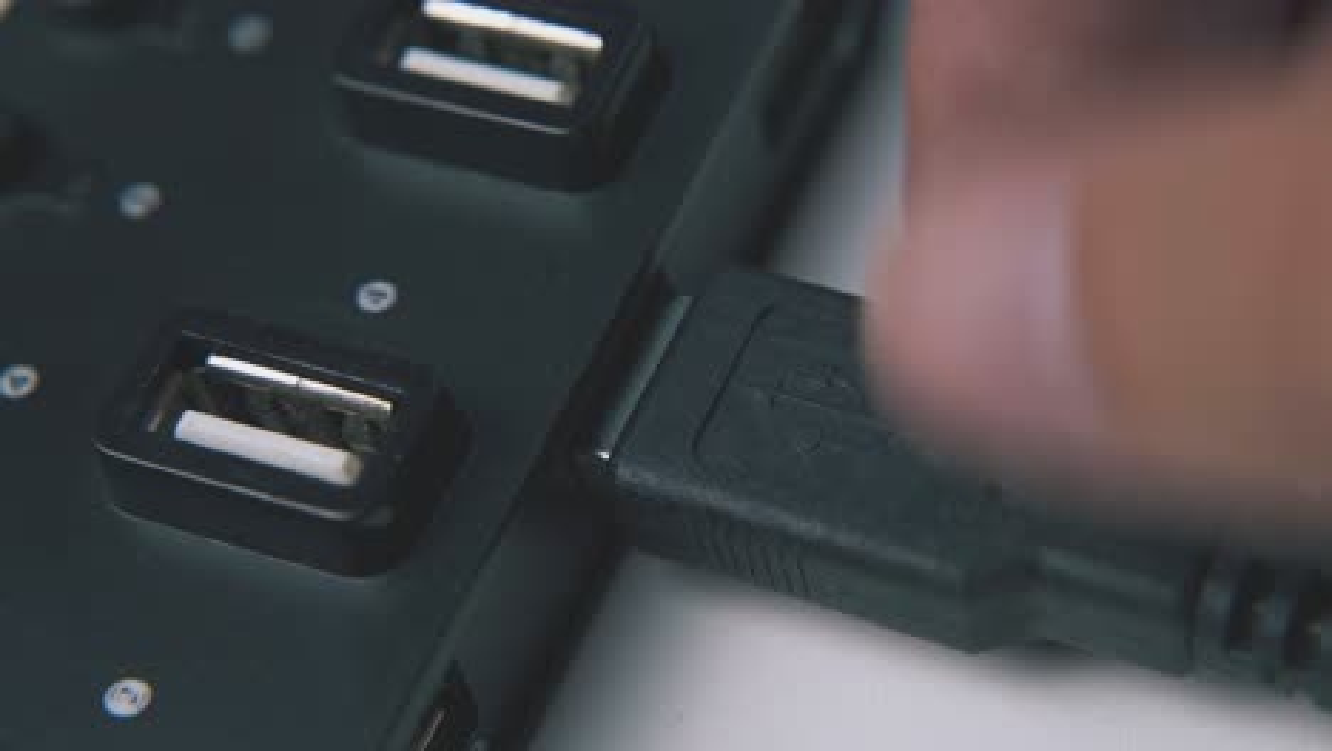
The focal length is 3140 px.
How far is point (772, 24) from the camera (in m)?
0.181
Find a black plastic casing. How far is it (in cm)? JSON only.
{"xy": [277, 493], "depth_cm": 16.1}
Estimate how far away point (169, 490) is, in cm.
16.4
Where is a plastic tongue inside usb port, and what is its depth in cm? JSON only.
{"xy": [271, 419], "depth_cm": 16.8}
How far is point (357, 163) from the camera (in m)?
0.178
